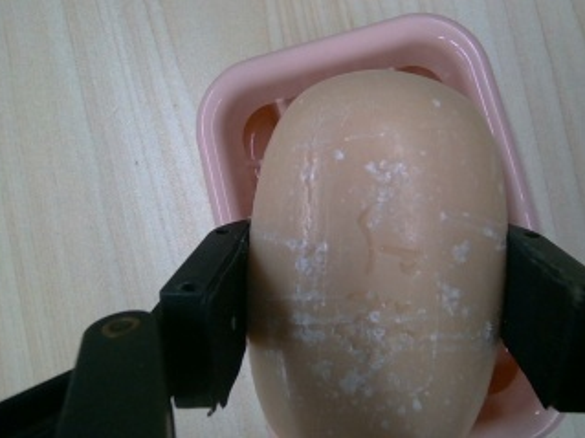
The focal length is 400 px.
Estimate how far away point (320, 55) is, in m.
0.110
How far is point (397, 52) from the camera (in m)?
0.111
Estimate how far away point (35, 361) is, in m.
0.149
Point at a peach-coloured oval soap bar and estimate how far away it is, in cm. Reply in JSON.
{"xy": [378, 220], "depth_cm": 7.2}
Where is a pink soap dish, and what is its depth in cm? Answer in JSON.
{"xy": [419, 44], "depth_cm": 11.0}
